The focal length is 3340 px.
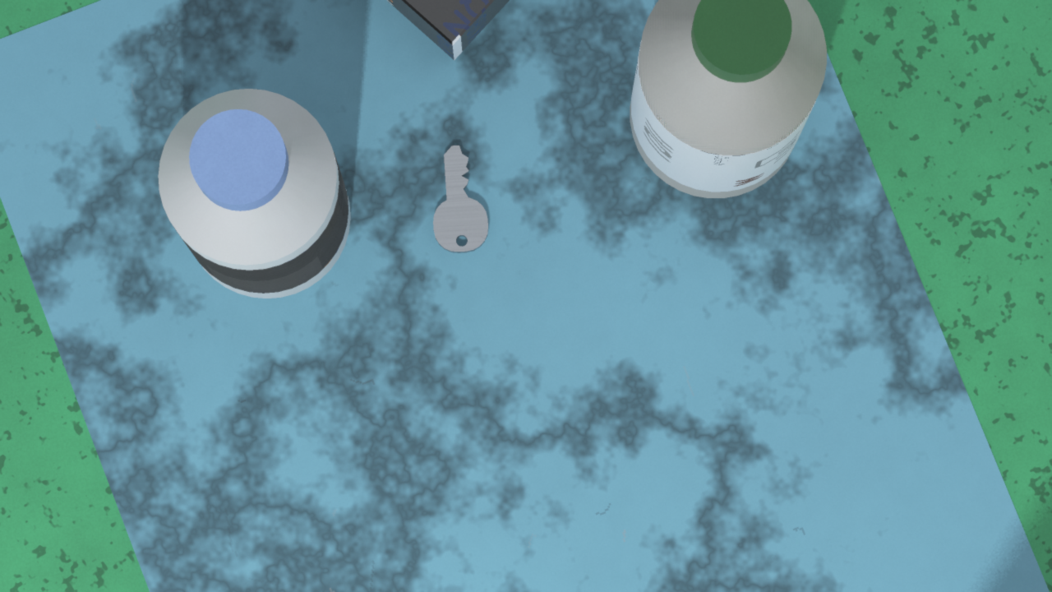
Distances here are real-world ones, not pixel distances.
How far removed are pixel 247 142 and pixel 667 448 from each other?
0.662 feet

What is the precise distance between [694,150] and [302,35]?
16.7 centimetres

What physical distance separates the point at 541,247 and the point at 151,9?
0.160m

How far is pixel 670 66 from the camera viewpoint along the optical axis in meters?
1.045

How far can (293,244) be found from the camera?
3.502ft

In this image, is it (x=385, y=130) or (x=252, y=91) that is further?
(x=385, y=130)

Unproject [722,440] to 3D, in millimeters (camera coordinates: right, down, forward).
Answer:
(68, 50, 1148)

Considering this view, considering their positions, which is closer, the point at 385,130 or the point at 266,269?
the point at 266,269

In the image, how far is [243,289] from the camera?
3.719ft

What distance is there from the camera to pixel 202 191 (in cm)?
104.4

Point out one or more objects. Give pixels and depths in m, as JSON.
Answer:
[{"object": "key", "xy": [459, 209], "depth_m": 1.154}]

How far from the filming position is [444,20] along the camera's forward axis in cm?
113.8

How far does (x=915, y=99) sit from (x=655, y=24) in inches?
5.69

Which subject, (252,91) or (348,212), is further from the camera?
(348,212)

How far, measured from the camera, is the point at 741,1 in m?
1.016

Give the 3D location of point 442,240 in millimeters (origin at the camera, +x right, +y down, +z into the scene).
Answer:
(-29, -19, 1153)

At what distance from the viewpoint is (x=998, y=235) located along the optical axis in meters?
1.157

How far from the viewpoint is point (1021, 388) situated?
1150 millimetres
